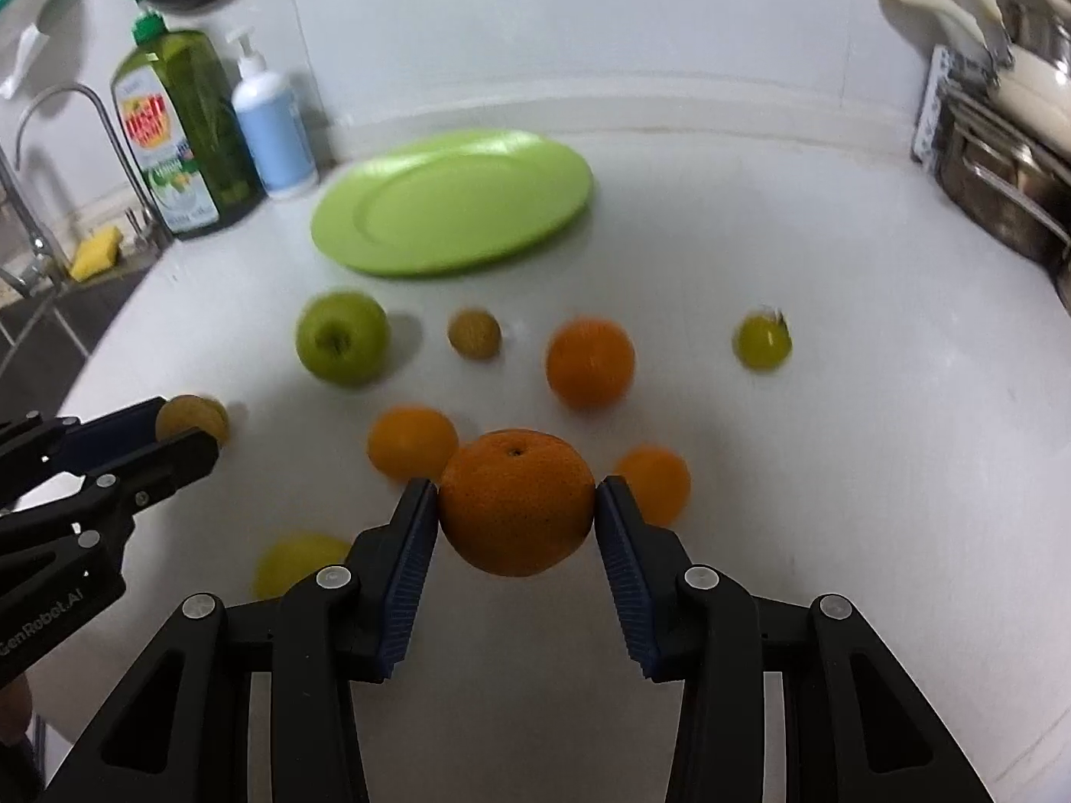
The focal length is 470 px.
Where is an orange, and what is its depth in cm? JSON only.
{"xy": [515, 509], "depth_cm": 10.6}
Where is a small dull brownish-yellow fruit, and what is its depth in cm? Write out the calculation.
Location: (472, 330)
Edge pixels: (448, 335), (501, 335)
Span in pixels = 501 - 448 = 53 px
Real span: about 2.7 cm
Depth = focal length * real span / span in pixels = 470 * 2.7 / 53 = 23.9 cm
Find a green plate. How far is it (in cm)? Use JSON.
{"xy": [455, 199], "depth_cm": 35.9}
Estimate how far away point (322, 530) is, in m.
0.188
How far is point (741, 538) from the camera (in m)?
0.166
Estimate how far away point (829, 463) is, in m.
0.180
